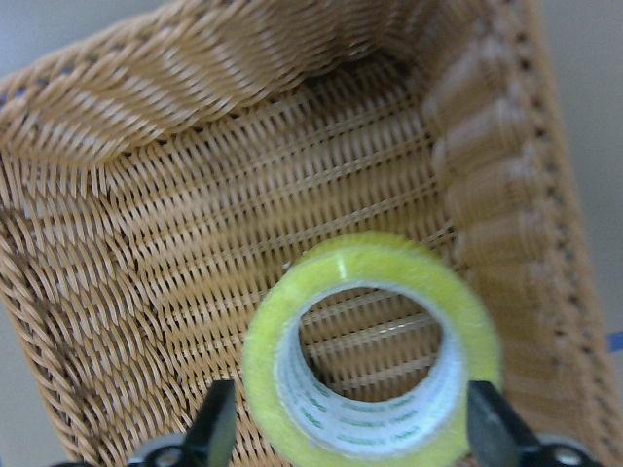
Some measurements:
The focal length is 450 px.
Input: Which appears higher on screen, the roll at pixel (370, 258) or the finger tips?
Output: The roll at pixel (370, 258)
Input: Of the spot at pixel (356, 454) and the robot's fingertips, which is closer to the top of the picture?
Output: The robot's fingertips
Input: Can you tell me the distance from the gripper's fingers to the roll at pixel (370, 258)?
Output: About 6.5 cm
